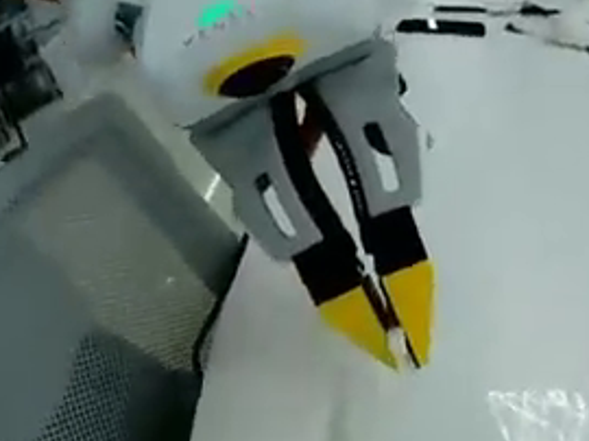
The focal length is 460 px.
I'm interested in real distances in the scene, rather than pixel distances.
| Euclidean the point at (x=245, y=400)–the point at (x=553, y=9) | 1107 mm |
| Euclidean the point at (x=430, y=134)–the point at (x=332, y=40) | 364 mm |
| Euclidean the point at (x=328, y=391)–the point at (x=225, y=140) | 156 mm |
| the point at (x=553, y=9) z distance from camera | 912 mm |
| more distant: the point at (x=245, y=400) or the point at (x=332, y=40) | the point at (x=245, y=400) |
